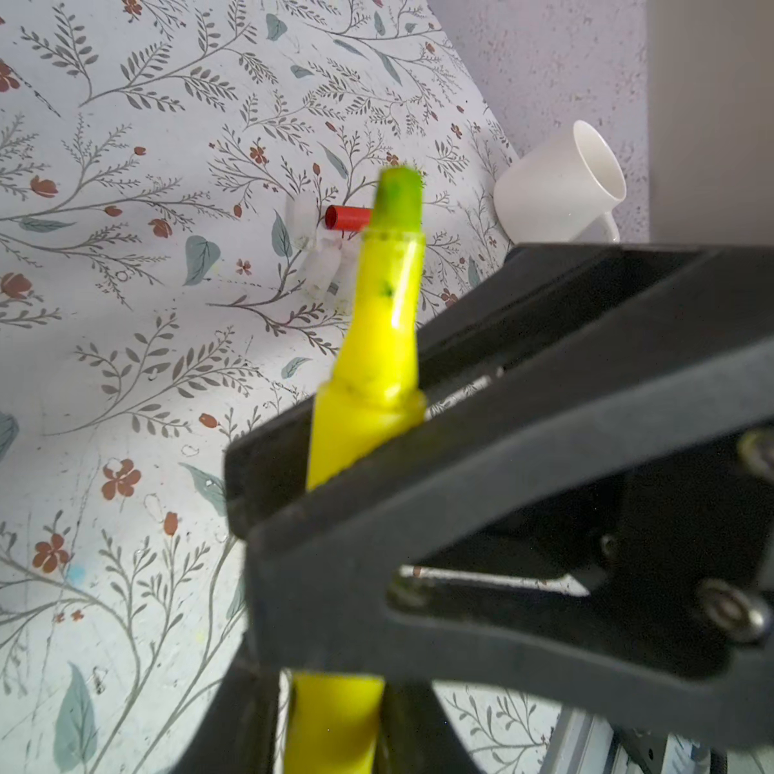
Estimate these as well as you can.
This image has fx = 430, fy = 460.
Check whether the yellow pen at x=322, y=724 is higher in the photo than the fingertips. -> Nope.
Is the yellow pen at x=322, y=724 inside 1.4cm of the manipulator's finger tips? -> Nope.
